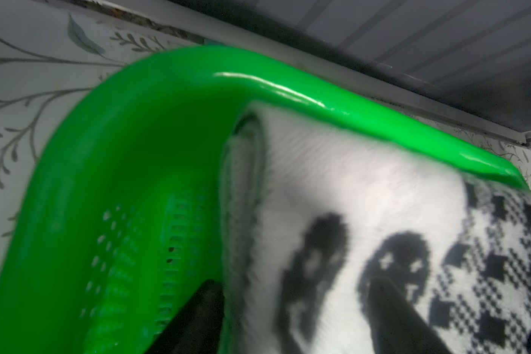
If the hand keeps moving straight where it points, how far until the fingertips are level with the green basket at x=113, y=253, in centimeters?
about 1.1 centimetres
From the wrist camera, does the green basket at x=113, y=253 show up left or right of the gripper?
left
